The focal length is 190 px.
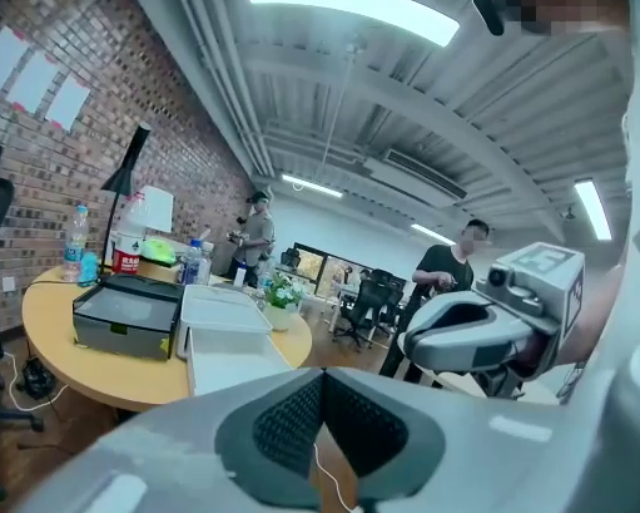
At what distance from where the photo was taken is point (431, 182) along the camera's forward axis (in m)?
2.339

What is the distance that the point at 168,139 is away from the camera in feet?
4.447

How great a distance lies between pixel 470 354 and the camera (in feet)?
0.367

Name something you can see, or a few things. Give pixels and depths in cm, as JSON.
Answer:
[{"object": "white box", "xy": [219, 310], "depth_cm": 39.4}]

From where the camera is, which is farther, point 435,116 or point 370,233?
point 370,233

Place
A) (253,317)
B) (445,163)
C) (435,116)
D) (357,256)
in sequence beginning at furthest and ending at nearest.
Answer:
(357,256) → (445,163) → (435,116) → (253,317)

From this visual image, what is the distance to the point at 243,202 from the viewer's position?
365.5cm

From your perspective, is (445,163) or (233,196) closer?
(445,163)

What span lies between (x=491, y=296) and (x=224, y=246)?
3807 mm

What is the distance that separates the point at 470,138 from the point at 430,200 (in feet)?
4.481

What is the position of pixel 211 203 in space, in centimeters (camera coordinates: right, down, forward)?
(-159.8, -79.5, 251.8)

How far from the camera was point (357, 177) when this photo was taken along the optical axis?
2982 millimetres

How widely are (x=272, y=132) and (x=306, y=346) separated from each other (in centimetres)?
292.6

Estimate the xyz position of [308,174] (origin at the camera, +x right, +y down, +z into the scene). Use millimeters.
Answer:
(-231, -1722, 3832)

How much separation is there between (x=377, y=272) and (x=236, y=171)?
2.785 meters

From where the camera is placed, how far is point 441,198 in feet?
8.576

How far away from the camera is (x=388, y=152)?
2.237 m

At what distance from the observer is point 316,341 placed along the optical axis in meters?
2.335
